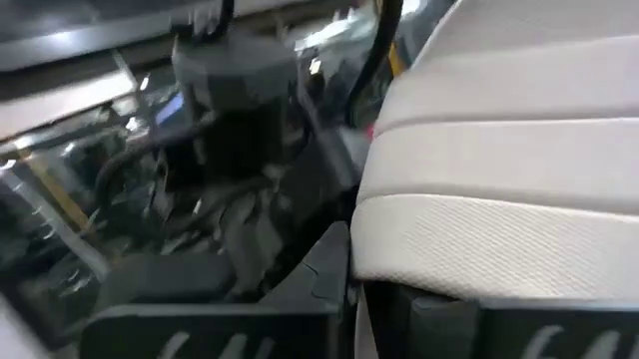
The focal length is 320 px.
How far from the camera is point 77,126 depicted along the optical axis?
106.76 inches

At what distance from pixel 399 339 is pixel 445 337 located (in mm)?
21

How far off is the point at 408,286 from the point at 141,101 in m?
3.421

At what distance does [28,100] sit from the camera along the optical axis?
2490 millimetres

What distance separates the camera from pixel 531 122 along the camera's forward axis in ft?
0.224

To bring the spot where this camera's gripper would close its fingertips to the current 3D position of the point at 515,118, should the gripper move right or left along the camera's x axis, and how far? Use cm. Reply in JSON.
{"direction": "right", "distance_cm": 3.1}

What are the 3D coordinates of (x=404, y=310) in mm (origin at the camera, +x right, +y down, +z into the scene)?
(15, 25, 61)

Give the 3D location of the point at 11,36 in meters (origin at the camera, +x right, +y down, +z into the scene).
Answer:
(-2.319, -1.063, 2.376)

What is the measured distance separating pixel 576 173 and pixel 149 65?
3.477 m

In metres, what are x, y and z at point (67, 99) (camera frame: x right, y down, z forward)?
(-2.109, -0.663, 2.617)

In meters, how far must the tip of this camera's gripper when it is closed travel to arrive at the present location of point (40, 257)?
3.573

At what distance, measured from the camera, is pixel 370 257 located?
0.075m

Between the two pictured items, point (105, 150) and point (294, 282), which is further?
point (105, 150)

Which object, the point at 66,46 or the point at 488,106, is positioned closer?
the point at 488,106

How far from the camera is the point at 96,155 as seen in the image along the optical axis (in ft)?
9.214

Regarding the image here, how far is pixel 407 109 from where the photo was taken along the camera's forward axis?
0.082 meters

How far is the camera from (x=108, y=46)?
2688 millimetres

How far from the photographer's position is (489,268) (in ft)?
0.200

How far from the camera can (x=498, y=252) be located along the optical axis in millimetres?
61

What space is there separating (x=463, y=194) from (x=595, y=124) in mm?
29

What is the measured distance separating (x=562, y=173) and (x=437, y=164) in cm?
2.4

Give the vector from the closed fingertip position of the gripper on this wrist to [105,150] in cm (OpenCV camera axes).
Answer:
(-195.6, -28.5, 272.9)

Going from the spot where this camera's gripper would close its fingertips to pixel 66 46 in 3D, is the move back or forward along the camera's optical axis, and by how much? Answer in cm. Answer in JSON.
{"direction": "forward", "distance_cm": 243.1}

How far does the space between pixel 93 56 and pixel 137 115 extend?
56.2 centimetres
